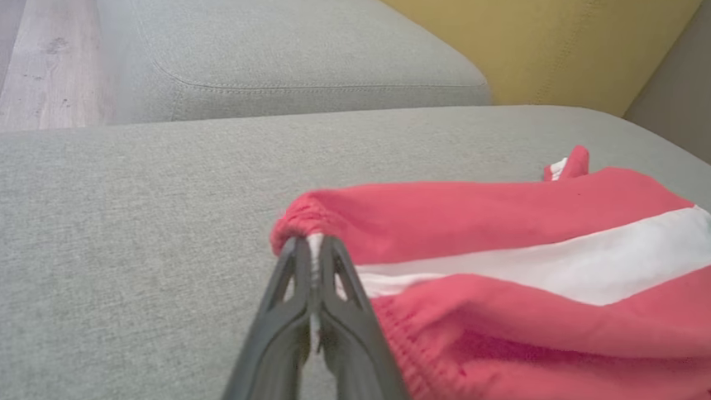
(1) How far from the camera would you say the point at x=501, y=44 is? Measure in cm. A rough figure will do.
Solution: I'd say 74 centimetres.
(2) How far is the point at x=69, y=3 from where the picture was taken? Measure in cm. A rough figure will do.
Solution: That's 143 centimetres.
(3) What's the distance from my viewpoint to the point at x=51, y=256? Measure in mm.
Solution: Depth: 168 millimetres.
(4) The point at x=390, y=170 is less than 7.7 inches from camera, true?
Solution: Nope
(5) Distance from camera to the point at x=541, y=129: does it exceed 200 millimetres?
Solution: Yep
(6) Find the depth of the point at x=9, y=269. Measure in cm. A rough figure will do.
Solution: It's about 16 centimetres away.
